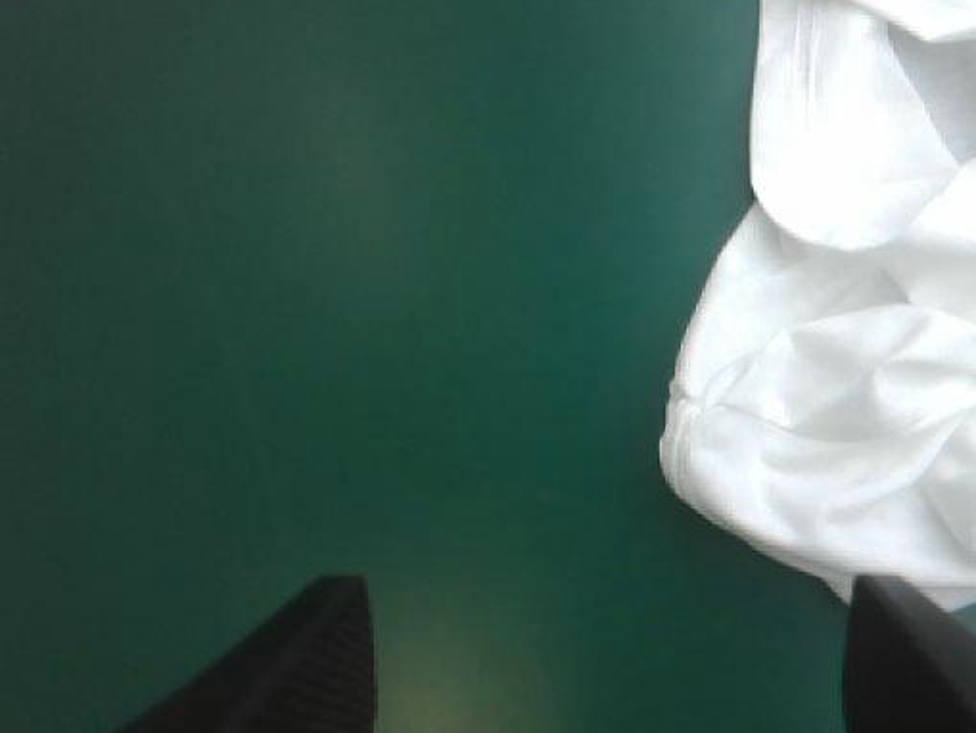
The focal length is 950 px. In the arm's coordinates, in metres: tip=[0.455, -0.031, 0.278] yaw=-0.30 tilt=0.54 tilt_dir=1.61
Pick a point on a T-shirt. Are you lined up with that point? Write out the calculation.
T-shirt: pixel (921, 382)
Going straight down, the gripper lands at: (729, 570)
Gap right in the picture ≈ 0.063 m
Gap up in the picture ≈ 0.058 m
Picture right, in the arm's axes = (cos(yaw), sin(yaw)) = (cos(-0.30), sin(-0.30)) = (0.955, -0.296)
Picture up, in the arm's axes = (-sin(yaw), cos(yaw)) = (0.296, 0.955)
Move = gap right × picture right + gap up × picture up = 0.063 × (0.955, -0.296) + 0.058 × (0.296, 0.955) = (0.077, 0.037) m
New position = tip + move = (0.455, -0.031) + (0.077, 0.037) = (0.532, 0.006) m
Distance to move = √(0.077² + 0.037²) = 0.085 m
Lined up (within 0.02 m)? 0.085 ≥ 0.02, so no
